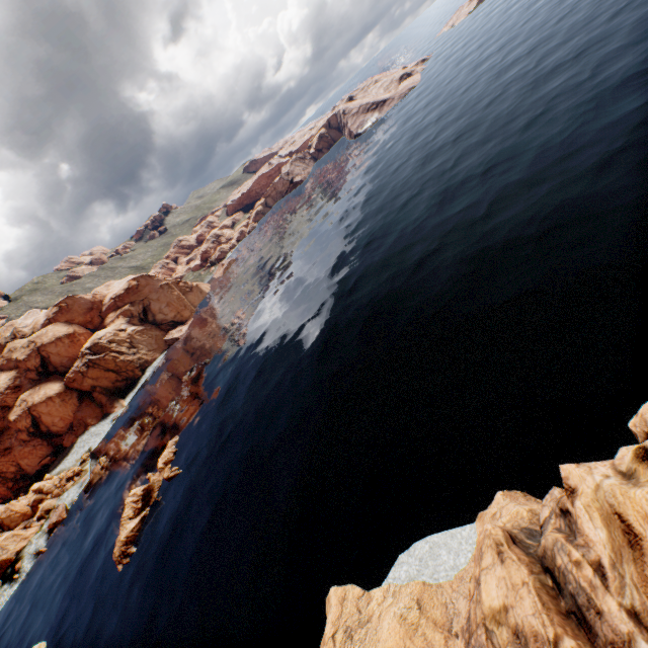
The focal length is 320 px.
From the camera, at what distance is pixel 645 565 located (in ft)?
21.0

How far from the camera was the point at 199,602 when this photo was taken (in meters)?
28.7

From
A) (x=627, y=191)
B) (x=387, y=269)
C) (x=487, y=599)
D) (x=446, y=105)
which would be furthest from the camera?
(x=446, y=105)

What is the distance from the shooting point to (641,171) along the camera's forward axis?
95.5 ft

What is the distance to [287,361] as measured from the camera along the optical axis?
4672 centimetres

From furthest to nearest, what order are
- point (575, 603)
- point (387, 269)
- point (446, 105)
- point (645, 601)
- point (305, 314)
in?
point (446, 105) → point (305, 314) → point (387, 269) → point (575, 603) → point (645, 601)

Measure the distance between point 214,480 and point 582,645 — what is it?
129 ft

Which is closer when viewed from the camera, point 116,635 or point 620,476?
point 620,476

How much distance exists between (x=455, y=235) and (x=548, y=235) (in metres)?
11.3

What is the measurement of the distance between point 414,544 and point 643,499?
17.7 m

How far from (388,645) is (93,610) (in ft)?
135

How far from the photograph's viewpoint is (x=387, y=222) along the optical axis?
56438 millimetres

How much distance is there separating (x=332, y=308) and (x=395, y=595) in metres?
34.8

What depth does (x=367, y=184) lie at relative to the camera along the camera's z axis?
256ft

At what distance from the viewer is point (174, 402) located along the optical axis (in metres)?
64.1

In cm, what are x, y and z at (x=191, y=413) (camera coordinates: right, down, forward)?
(-2271, 1540, 5569)

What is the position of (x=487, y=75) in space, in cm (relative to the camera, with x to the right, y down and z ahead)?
(3760, -5716, 7450)

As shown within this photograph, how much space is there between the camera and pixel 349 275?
2048 inches

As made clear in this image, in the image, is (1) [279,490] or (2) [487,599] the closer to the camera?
(2) [487,599]

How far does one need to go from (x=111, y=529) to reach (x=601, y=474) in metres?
60.0

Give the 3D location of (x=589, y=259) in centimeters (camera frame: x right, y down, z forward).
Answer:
(2178, -527, 2655)

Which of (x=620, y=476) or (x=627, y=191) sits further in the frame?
(x=627, y=191)

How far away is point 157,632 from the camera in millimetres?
29500
